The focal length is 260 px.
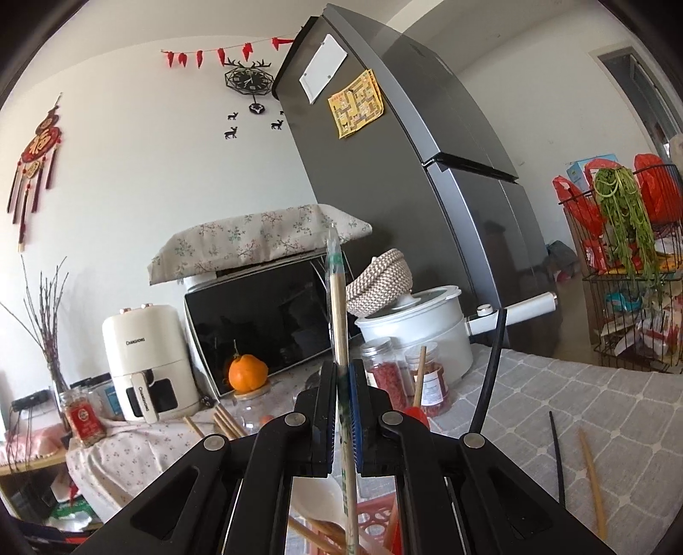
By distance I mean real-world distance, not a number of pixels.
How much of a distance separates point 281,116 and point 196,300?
1109 mm

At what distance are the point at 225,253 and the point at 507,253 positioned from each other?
765mm

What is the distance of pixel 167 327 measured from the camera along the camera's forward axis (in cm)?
54.1

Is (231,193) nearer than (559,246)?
Yes

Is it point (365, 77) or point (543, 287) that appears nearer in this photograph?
point (365, 77)

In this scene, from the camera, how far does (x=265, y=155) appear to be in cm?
101.0

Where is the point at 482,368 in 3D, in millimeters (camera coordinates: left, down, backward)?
(-287, 140, -477)

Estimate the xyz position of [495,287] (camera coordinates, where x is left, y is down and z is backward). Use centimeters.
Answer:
(-37.9, -3.3, -57.7)

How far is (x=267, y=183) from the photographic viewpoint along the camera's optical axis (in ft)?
3.258

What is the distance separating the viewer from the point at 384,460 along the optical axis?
66 millimetres

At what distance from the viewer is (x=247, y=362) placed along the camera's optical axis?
18.15 inches

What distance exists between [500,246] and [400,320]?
441mm

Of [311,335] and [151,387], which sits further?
[311,335]

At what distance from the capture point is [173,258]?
0.462m

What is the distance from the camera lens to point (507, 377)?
398 mm

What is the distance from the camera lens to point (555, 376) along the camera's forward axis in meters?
0.313

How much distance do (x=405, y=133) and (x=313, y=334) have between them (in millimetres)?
617
